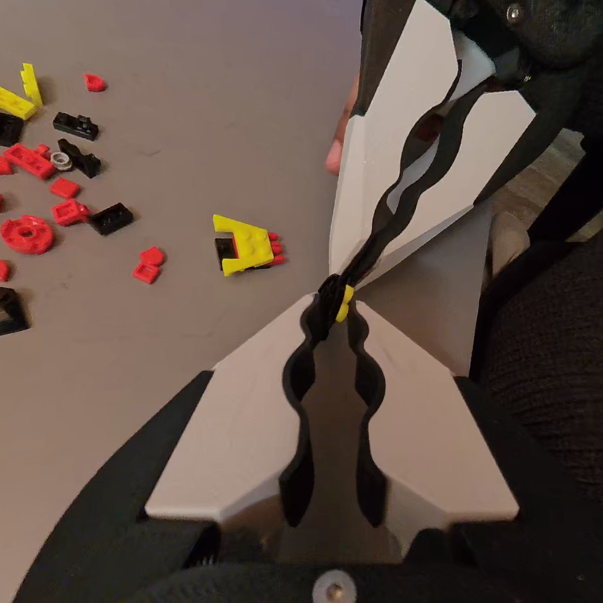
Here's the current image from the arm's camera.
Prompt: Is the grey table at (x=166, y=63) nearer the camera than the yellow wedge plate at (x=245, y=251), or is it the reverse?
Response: The yellow wedge plate

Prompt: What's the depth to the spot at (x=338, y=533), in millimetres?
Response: 143 millimetres

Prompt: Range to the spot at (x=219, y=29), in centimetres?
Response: 26.7 centimetres

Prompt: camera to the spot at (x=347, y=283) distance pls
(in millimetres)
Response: 158 millimetres

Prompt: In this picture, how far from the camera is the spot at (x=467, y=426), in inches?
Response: 2.9 inches

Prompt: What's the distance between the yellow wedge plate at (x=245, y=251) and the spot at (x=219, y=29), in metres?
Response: 0.174 metres

